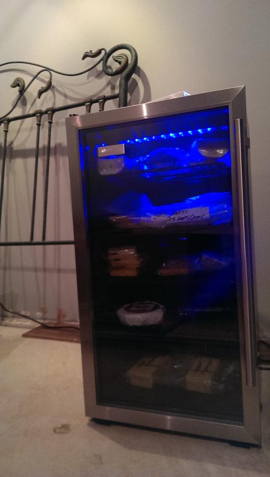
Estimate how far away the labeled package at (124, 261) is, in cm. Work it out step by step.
Opposite edges: (107, 261), (142, 261)
True size ≈ 9.9 cm
Size in pixels = 142 - 107 = 35 px
Focal length ≈ 350 px
Depth = focal length × true size / size in pixels = 350 × 9.9 / 35 = 99.0 cm
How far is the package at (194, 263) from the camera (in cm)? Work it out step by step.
Opposite edges: (158, 270), (230, 260)
True size ≈ 19.7 cm
Size in pixels = √((230 - 158)² + (270 - 260)²) = 73 px
Depth = focal length × true size / size in pixels = 350 × 19.7 / 73 = 94.5 cm
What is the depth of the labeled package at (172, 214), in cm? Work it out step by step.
Opposite edges: (113, 210), (231, 209)
True size ≈ 32.5 cm
Size in pixels = √((231 - 113)² + (210 - 209)²) = 118 px
Depth = focal length × true size / size in pixels = 350 × 32.5 / 118 = 96.4 cm
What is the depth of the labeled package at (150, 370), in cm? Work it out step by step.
Opposite edges: (127, 381), (169, 356)
True size ≈ 13.4 cm
Size in pixels = √((169 - 127)² + (381 - 356)²) = 49 px
Depth = focal length × true size / size in pixels = 350 × 13.4 / 49 = 95.7 cm
